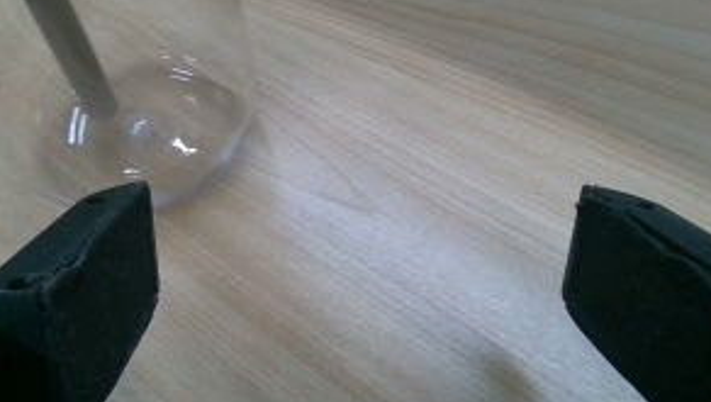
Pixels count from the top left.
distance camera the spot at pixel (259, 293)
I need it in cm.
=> 12.9 cm.
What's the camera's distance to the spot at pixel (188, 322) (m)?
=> 0.125 m.
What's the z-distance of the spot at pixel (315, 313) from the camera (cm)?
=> 12.6 cm.
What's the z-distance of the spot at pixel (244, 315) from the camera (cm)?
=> 12.6 cm.
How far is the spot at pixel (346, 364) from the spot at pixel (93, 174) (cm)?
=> 8.9 cm.
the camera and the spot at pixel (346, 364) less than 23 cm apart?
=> Yes.
